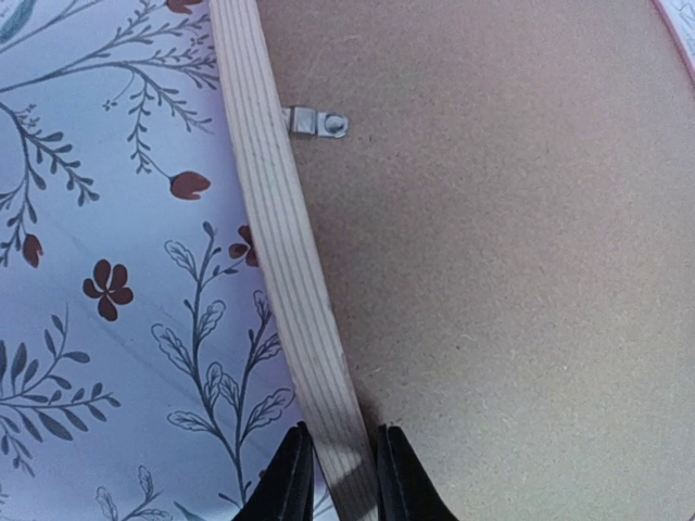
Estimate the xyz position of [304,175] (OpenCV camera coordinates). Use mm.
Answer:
(-11, -22, 101)

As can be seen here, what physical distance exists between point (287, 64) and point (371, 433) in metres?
0.11

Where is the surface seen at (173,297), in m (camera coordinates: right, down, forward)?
(-0.049, 0.012, 0.098)

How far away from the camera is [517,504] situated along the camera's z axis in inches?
4.23

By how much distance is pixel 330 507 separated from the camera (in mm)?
103

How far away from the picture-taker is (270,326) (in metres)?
0.10

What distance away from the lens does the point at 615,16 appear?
0.442ft

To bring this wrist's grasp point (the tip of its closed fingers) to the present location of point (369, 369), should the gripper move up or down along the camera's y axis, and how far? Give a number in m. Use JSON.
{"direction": "up", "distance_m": 0.020}

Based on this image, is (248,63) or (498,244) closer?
(248,63)

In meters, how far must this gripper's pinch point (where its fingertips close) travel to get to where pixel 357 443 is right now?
0.009

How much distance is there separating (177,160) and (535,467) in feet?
0.53

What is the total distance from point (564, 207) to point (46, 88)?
0.617 ft

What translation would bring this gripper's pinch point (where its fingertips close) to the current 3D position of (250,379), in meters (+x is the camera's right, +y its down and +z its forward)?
(-0.028, -0.016, 0.008)

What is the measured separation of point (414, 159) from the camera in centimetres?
10.6

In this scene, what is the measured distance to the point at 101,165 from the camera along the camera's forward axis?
0.10 m

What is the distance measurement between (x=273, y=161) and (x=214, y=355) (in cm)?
5.7

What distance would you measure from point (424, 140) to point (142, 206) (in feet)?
0.28

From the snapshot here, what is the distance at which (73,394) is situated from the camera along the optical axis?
87 mm

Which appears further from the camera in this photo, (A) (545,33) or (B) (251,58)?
(A) (545,33)

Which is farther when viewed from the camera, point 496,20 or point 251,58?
point 496,20

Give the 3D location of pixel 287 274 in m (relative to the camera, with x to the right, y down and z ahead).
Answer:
(-0.013, 0.004, 0.086)

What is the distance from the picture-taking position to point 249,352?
0.10 m

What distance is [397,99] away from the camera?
107mm

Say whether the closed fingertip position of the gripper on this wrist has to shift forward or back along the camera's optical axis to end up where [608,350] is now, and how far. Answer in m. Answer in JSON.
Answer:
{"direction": "forward", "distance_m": 0.022}

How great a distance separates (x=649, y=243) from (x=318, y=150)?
146 mm
